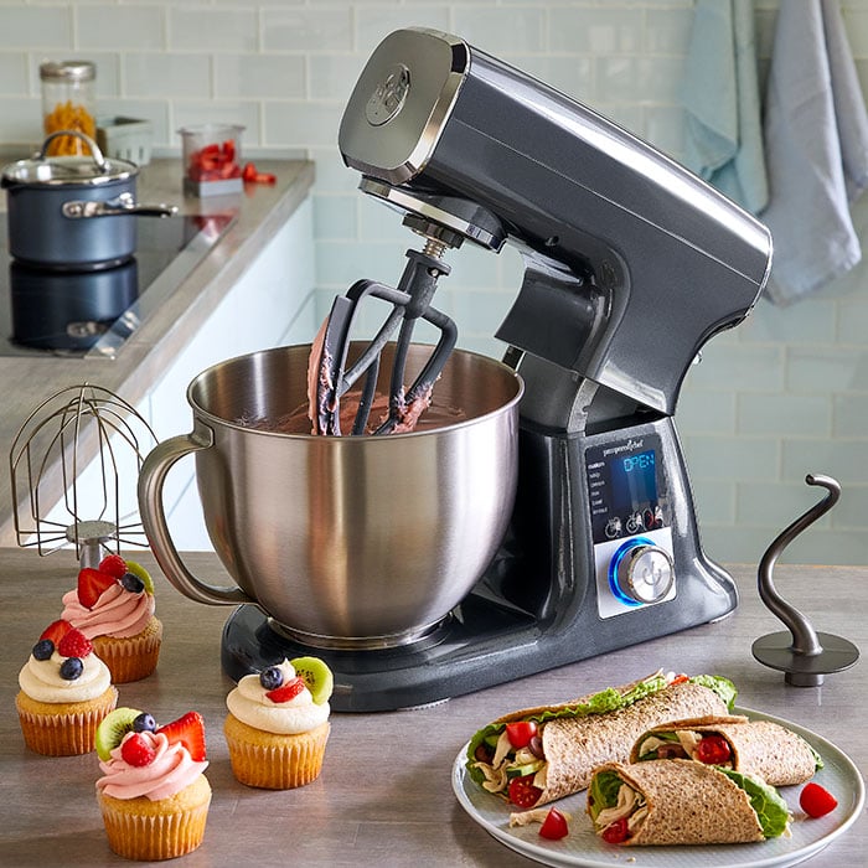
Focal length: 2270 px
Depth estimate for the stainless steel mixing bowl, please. Roughly 1.54 m
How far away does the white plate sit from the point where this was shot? Roughly 1.41 m
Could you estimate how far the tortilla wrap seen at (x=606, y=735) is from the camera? Roughly 1.48 m
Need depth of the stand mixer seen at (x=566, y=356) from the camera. Roughly 1.70 m
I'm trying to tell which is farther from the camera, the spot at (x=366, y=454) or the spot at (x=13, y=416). The spot at (x=13, y=416)
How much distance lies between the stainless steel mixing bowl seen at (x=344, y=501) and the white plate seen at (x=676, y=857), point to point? Roughly 0.33 m
